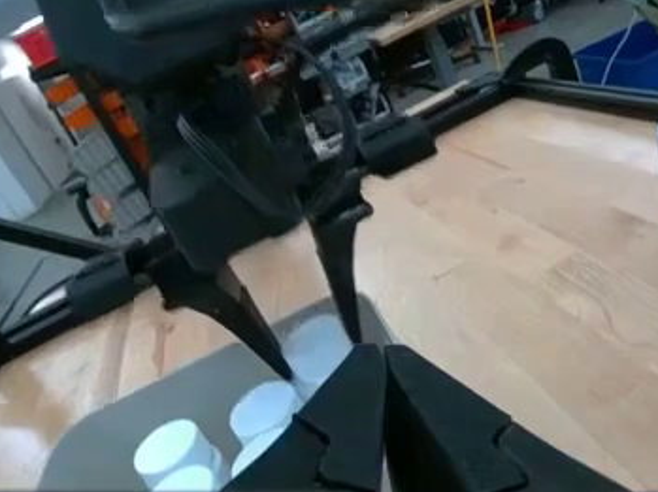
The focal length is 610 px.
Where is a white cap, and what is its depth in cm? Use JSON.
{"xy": [270, 402], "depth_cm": 29.5}
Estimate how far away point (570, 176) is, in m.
0.52
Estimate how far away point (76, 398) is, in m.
0.58
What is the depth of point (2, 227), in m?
0.71
